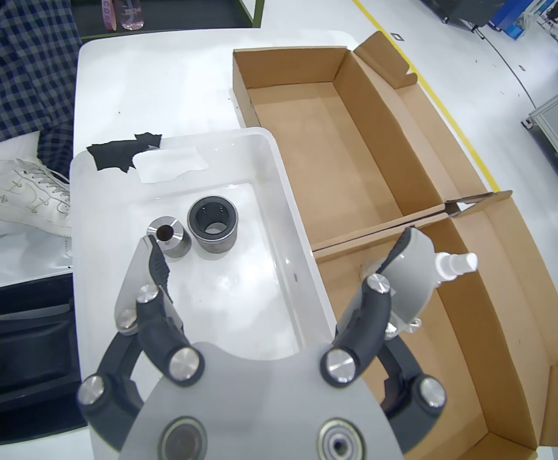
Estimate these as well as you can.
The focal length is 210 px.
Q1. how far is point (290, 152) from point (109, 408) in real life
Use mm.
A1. 340

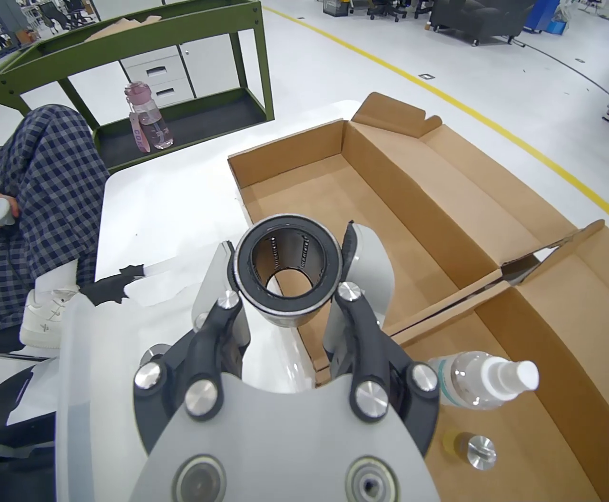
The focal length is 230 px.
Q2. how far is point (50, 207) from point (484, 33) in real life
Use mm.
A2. 4110

